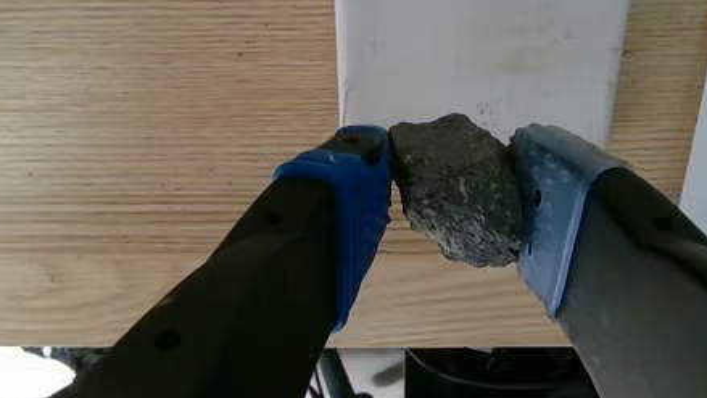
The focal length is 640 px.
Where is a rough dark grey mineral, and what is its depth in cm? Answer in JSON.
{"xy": [453, 171], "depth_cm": 12.3}
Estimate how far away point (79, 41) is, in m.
0.14
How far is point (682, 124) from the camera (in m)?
0.15
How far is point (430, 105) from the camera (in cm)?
14.0
